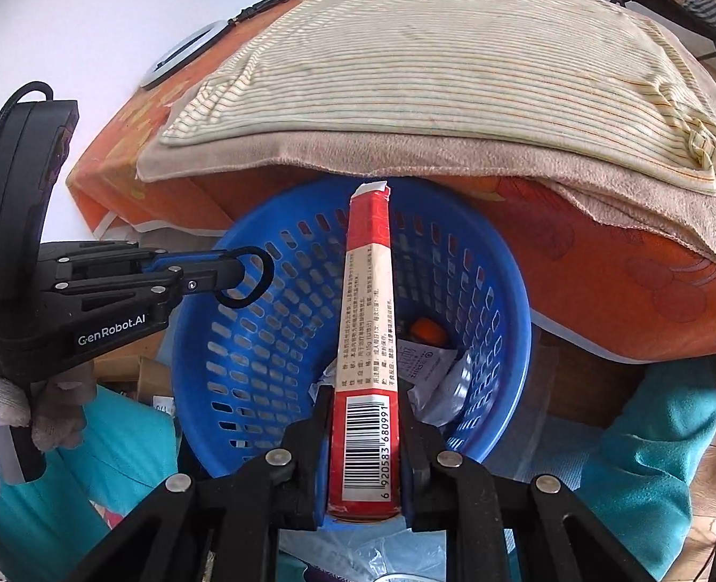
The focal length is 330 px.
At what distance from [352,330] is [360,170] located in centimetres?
11.0

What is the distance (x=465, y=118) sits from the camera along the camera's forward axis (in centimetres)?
16.4

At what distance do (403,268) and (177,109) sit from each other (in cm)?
33.4

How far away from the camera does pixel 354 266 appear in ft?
0.429

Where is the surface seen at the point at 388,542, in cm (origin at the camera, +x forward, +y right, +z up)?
(31.4, 3.8, -30.6)

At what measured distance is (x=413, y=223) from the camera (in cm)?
26.2

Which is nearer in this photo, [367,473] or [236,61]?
[367,473]

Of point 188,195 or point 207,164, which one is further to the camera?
point 188,195

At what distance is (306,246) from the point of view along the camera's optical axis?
1.016 feet

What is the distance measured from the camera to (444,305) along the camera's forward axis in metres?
0.347

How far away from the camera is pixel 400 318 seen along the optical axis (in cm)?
42.3

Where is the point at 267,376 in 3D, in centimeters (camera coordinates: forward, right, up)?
(32.7, -9.5, -8.9)

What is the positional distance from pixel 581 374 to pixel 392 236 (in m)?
0.305

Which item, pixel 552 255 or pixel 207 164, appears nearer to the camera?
pixel 552 255

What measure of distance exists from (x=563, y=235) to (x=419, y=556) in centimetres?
38.2

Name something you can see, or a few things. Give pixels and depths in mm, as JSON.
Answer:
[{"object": "flattened red carton", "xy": [365, 365], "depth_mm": 100}, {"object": "blue perforated plastic basket", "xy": [227, 344], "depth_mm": 275}]

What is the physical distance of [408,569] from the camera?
292mm

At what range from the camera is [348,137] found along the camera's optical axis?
0.612ft
